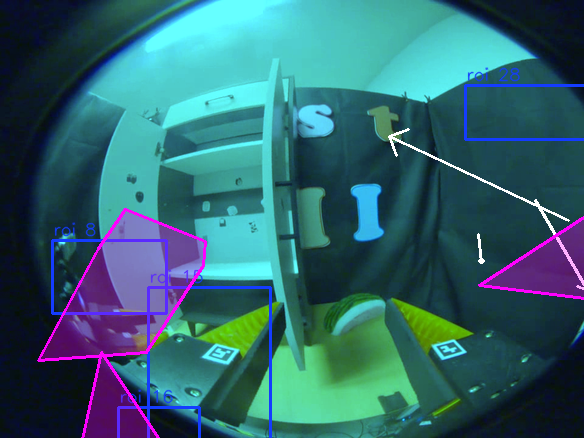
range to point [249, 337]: 9 cm.
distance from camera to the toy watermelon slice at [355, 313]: 68 cm.
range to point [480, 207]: 59 cm.
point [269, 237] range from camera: 30 cm.
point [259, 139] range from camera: 84 cm.
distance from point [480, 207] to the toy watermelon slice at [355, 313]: 81 cm.
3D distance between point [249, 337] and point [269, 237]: 21 cm.
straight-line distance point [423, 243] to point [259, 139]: 104 cm.
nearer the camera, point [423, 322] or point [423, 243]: Point [423, 322].
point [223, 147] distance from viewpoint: 58 cm.
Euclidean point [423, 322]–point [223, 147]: 68 cm.
